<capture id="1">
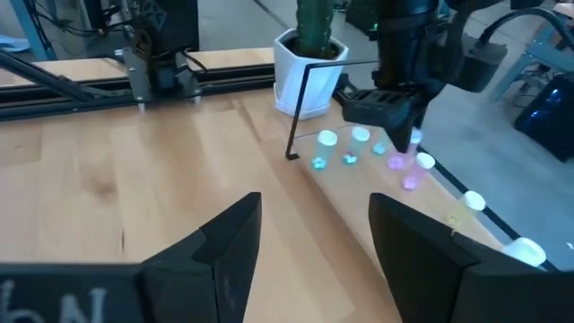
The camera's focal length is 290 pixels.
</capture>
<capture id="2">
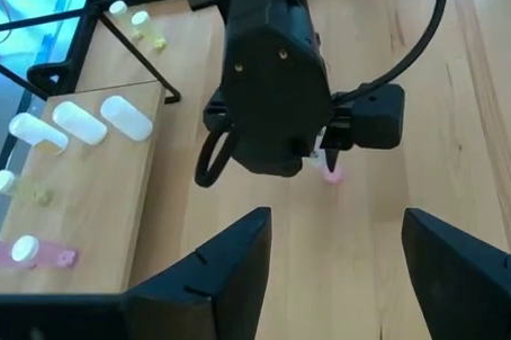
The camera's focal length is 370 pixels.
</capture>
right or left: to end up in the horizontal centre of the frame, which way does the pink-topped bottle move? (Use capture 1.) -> left
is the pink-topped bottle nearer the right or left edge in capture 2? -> left
